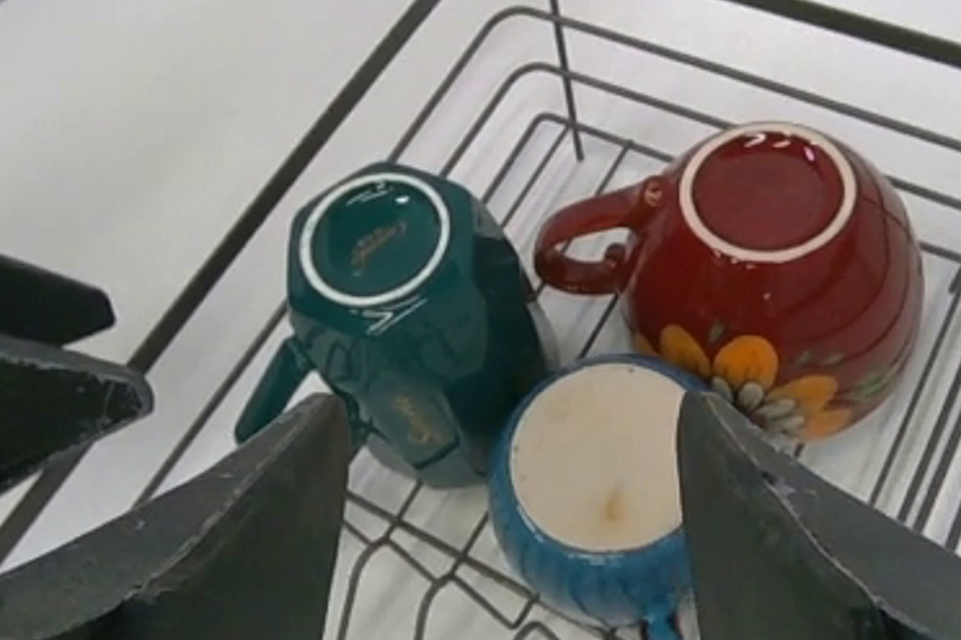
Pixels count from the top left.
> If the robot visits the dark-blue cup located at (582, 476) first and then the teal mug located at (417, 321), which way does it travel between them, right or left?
left
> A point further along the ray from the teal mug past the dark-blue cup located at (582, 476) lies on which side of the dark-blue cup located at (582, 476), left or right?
right
